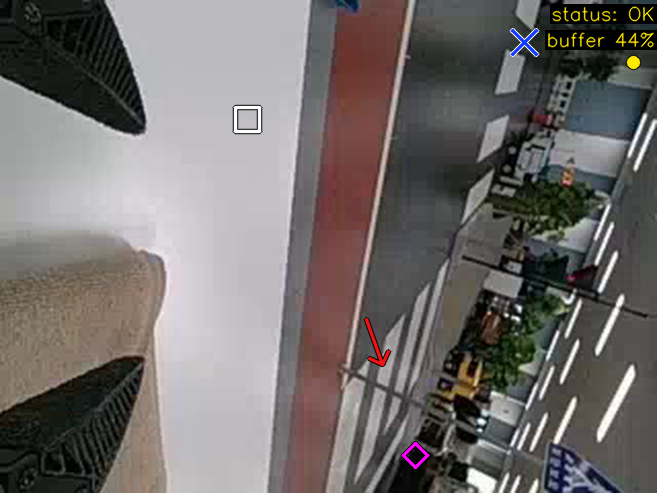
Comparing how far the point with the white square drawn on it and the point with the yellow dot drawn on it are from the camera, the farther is the point with the yellow dot drawn on it.
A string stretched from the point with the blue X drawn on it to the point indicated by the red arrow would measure 5.58 m.
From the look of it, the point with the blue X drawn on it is 7.03 m from the camera.
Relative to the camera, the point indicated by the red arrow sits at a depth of 4.97 m.
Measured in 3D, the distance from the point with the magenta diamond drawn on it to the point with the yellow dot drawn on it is 12.08 m.
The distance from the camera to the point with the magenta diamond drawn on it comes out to 9.03 m.
